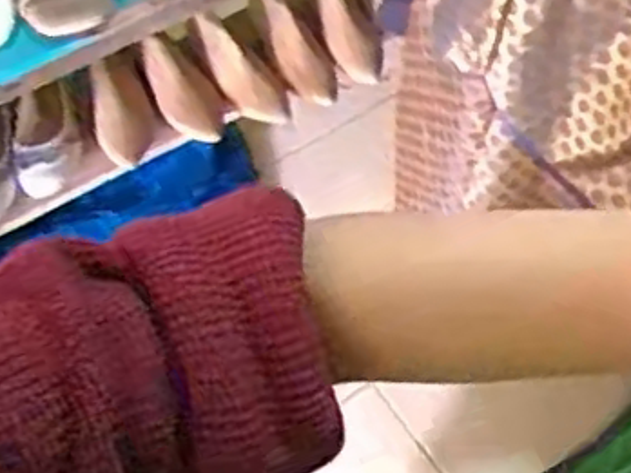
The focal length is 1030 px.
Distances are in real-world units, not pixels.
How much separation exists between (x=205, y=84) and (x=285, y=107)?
0.115 metres

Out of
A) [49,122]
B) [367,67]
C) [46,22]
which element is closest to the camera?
[46,22]

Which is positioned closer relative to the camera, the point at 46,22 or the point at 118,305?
the point at 118,305

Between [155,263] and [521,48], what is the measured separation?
68.4 cm

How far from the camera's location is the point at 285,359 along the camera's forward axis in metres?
0.357

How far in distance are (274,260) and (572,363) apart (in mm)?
106

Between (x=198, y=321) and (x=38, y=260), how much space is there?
54 mm

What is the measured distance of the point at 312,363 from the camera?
0.361m

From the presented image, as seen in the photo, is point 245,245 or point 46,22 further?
point 46,22

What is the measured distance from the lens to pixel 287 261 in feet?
1.163

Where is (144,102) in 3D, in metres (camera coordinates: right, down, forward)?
(-0.235, -0.185, 1.438)

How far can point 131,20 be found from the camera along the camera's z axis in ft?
3.313

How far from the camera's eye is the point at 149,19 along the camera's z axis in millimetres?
1026

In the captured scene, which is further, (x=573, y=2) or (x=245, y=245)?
(x=573, y=2)

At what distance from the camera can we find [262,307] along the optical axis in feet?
1.161

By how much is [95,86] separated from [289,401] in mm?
1117

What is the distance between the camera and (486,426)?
1318mm

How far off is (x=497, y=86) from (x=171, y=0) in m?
0.333

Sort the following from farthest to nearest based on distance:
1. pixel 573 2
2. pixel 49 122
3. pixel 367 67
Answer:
pixel 367 67
pixel 49 122
pixel 573 2

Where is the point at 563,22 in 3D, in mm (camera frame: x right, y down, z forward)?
(230, -199, 932)

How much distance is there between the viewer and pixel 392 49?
142.4 centimetres

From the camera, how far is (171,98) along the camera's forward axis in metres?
1.445

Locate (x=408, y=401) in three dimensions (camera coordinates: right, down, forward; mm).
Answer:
(122, 215, 1338)
